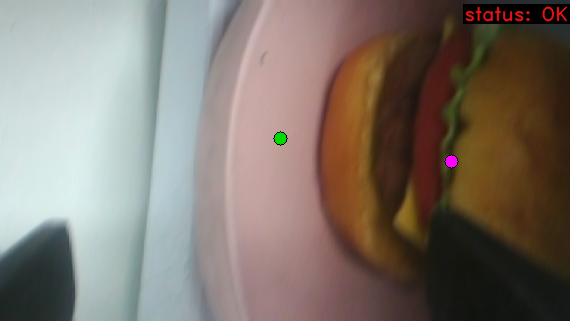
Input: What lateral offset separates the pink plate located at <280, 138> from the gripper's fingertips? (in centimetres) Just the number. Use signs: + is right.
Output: 1.6
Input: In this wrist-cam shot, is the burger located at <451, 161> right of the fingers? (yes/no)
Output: Yes
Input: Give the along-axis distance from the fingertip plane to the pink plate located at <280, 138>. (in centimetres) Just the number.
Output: 11.1
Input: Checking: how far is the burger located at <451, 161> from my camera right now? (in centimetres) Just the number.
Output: 20.6
